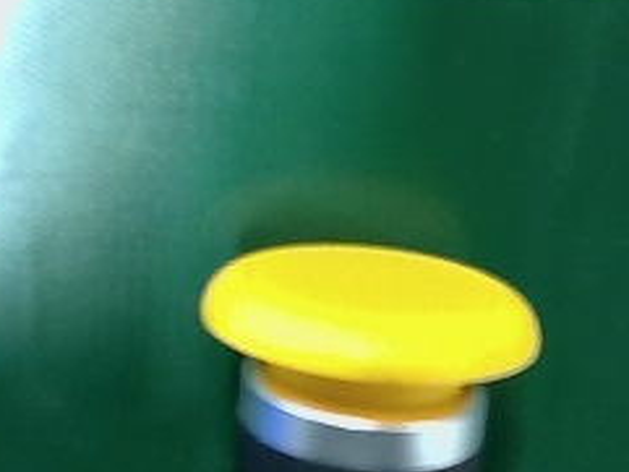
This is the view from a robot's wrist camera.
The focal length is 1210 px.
Estimate the physical length of the yellow cap at (379, 332) from the picture. Round it.
=> Around 4 centimeters, longest side.
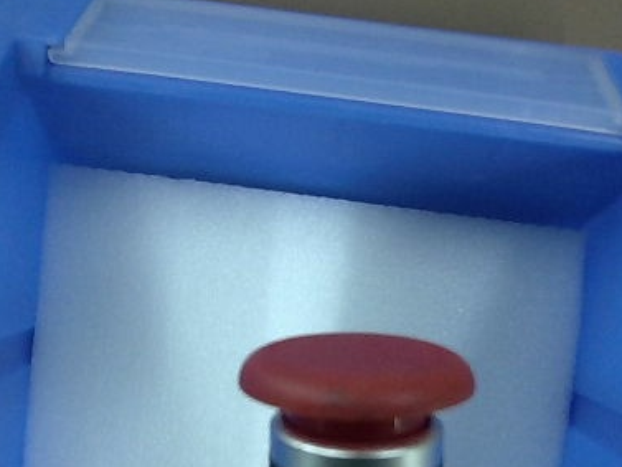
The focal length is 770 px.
Estimate the physical length of the red button from the picture. Round it.
=> Around 4 centimeters, longest side.
